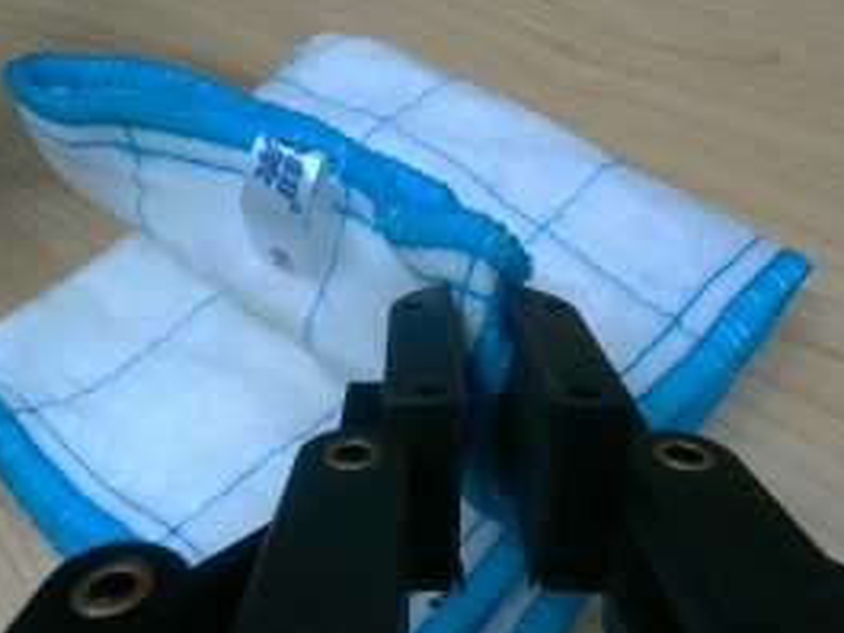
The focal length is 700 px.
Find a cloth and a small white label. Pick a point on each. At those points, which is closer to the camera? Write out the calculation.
Cloth: at (139, 398), depth ≈ 15.2 cm
Small white label: at (289, 190), depth ≈ 10.0 cm
Compare the depths: 10.0 < 15.2
Answer: small white label
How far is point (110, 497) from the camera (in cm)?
13.7
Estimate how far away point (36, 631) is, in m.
0.05
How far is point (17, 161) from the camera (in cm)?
22.4
